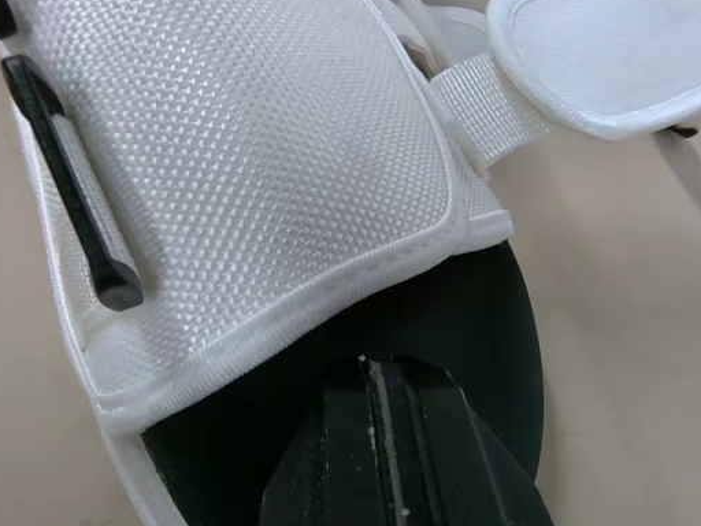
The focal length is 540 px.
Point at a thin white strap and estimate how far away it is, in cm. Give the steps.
Pixel: (497, 121)
Opposite edges: (465, 61), (515, 148)
Size in the image = sqrt((515 - 465)^2 + (148 - 61)^2) = 100 px
Physical size ≈ 2.2 cm
Distance = focal length * physical size / size in the image = 540 * 2.2 / 100 = 11.9 cm
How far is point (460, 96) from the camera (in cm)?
11.7
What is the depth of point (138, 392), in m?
0.074
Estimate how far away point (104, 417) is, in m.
0.077
